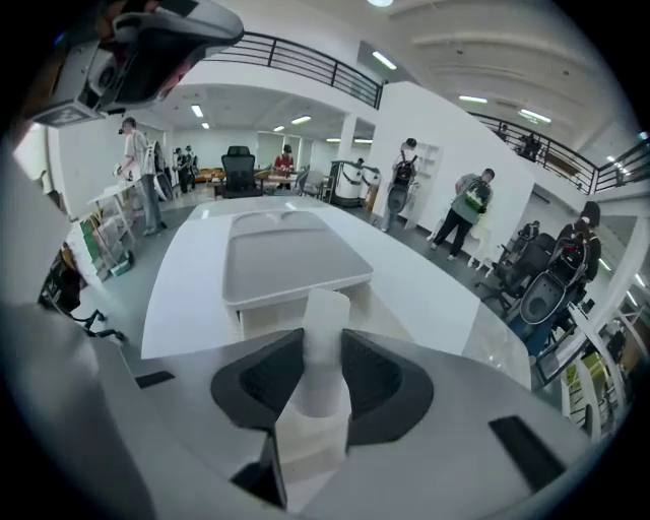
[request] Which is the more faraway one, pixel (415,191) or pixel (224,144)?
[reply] pixel (224,144)
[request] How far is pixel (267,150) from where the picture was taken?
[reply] ~4.93 meters
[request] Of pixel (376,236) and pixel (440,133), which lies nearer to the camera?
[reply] pixel (376,236)
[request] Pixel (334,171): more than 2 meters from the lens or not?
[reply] yes
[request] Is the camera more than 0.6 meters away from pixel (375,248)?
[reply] no
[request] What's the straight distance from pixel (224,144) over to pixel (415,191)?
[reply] ~6.87 meters
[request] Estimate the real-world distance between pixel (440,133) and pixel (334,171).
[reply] ~2.43 meters
